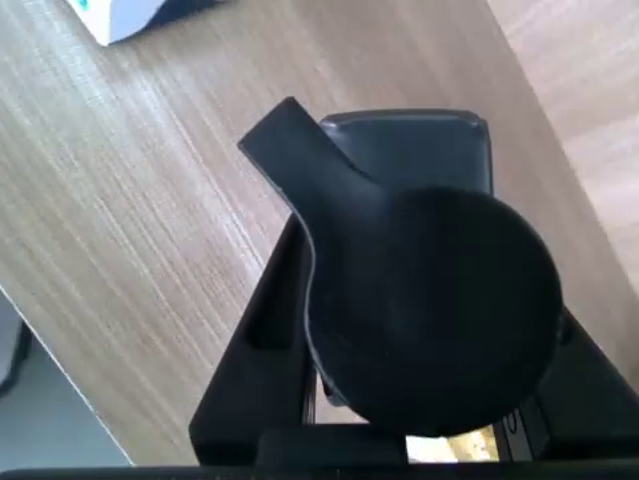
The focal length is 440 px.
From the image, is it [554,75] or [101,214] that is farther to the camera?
[554,75]

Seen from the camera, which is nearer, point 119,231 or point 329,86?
point 119,231

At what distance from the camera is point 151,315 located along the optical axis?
276mm

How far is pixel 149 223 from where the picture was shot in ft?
0.930

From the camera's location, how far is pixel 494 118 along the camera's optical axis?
413 millimetres

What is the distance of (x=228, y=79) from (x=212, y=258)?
0.128m

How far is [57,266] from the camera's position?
0.262m

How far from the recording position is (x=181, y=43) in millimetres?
308

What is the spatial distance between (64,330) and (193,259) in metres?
0.081

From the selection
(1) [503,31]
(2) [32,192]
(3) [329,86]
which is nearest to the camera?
(2) [32,192]

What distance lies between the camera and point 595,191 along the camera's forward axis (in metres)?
0.442

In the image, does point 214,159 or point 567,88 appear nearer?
point 214,159

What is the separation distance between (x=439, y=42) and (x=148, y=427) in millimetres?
389

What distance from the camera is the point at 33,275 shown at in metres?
0.256

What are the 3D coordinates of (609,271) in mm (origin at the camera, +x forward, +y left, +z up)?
(446, -310, -34)

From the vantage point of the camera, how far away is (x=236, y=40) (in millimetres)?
323

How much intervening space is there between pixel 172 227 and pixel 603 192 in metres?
0.419

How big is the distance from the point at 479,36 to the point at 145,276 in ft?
1.241

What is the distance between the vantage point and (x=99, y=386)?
260 mm

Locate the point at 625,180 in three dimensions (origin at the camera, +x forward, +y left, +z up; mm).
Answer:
(412, -303, 59)

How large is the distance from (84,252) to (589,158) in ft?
1.495

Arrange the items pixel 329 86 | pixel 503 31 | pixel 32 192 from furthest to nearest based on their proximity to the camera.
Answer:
pixel 503 31
pixel 329 86
pixel 32 192

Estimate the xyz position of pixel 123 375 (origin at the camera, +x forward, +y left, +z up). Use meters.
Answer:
(0.266, 0.115, -0.080)
